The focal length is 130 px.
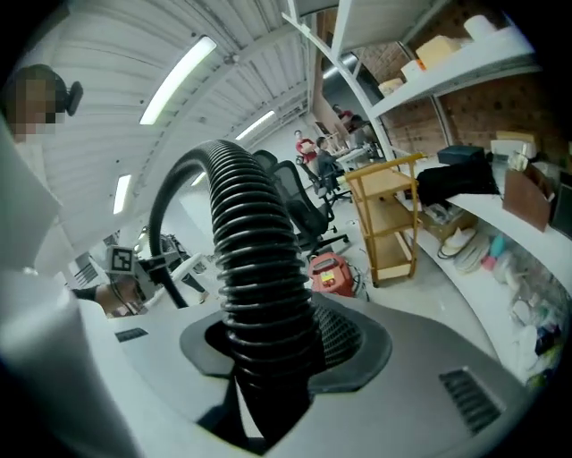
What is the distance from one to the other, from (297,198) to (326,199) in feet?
1.083

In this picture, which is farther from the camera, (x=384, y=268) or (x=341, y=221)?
(x=341, y=221)

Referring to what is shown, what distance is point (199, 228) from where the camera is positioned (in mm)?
4121

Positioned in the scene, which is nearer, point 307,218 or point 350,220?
point 307,218

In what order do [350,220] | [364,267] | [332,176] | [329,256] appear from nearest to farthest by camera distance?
[329,256]
[364,267]
[350,220]
[332,176]

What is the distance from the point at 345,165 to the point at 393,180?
139.6 cm

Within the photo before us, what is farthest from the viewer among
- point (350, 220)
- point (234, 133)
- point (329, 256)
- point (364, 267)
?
point (234, 133)

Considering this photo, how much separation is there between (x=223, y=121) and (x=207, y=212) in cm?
321.6

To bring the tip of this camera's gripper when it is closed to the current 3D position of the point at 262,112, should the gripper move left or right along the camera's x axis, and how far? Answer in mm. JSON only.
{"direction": "left", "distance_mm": 560}

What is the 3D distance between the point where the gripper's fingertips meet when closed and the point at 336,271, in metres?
0.607

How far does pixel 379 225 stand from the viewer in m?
0.671

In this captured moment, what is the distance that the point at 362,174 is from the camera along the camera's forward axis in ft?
1.613

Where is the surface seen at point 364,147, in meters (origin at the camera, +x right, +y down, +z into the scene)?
(1.144, -1.129, 1.587)

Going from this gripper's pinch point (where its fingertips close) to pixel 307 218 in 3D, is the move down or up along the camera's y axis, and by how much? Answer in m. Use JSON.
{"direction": "up", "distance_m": 0.118}

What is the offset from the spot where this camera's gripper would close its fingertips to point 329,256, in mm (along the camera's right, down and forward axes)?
(265, 113, 623)

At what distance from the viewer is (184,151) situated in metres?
2.697

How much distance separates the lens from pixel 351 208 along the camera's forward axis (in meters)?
1.958

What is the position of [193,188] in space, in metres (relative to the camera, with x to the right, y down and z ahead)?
(-3.420, -1.463, 4.493)

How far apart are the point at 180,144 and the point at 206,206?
2.709m

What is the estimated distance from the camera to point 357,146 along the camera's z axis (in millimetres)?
1773

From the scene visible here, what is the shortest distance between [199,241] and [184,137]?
10.759 ft

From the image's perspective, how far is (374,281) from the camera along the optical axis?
811 mm

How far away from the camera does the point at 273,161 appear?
0.857m

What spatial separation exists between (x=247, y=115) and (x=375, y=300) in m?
4.449

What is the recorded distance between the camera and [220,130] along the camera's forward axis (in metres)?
2.904

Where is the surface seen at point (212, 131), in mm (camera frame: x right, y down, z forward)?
(-1784, -2378, 2751)
